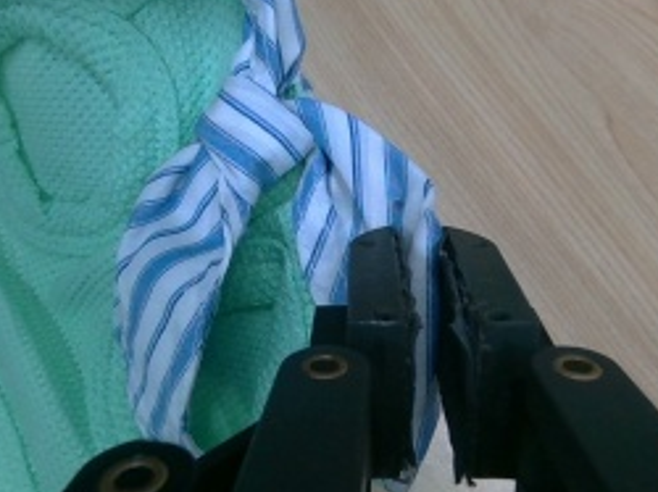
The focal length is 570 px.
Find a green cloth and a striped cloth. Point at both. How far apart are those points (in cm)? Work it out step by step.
Green cloth: at (3, 88), depth ≈ 11.6 cm
Striped cloth: at (267, 130), depth ≈ 9.4 cm
Difference in the image plane ≈ 5.9 cm
Depth difference = 11.6 − 9.4 = 2.2 cm
Distance = √(difference in the image plane² + depth difference²) = √(5.9² + 2.2²) = 6.3 cm
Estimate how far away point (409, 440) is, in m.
0.08
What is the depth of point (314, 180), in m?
0.10
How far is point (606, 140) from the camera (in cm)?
20.4
